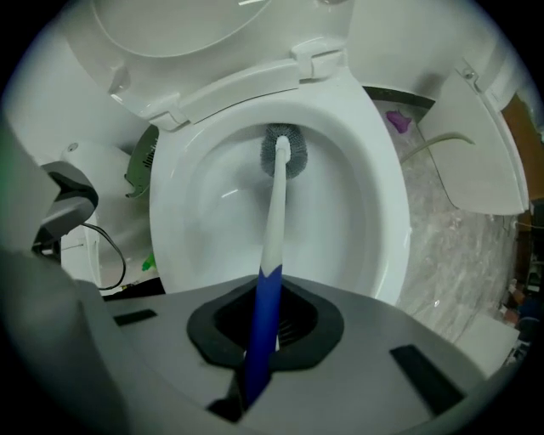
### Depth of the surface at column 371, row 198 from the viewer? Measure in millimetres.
126 mm

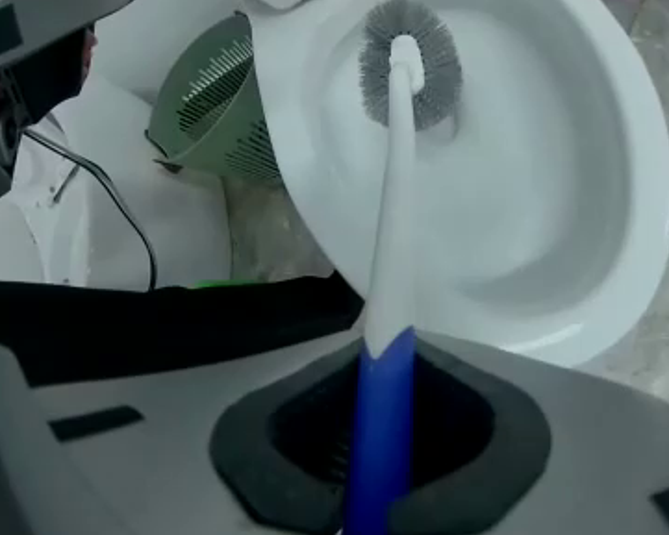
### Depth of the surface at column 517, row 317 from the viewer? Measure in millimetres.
167 mm

